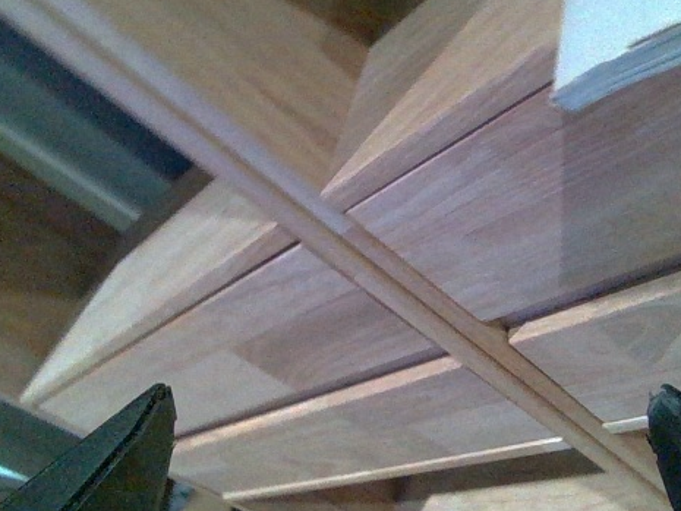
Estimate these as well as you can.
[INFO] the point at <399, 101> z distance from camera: 32.6 centimetres
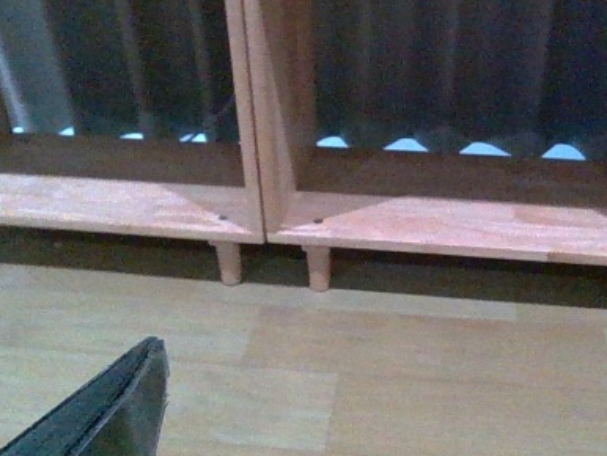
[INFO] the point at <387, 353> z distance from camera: 84.8 centimetres
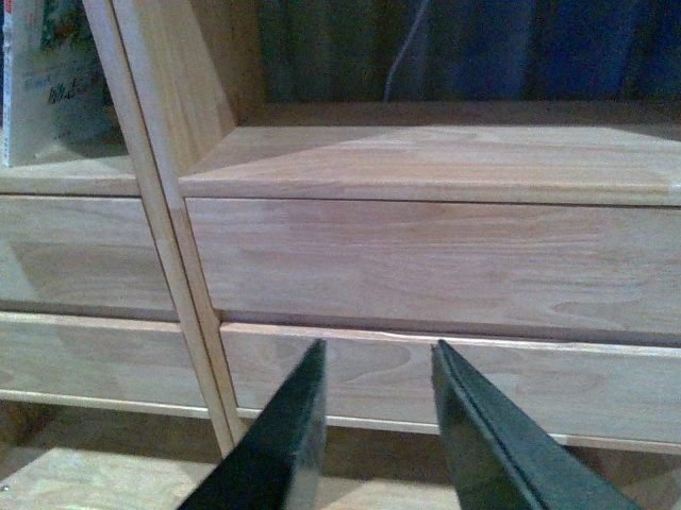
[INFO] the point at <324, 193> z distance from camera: 36.0 centimetres
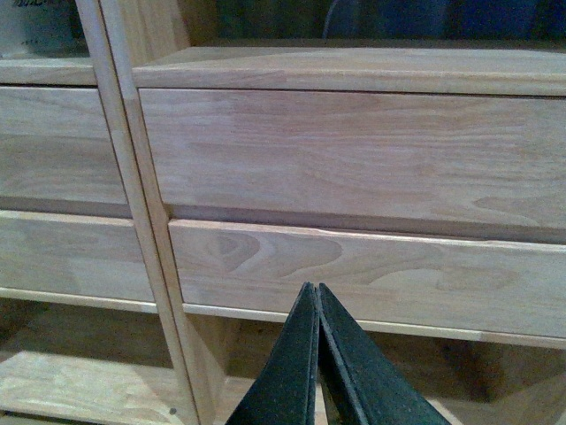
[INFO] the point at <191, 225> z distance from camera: 42.0 centimetres
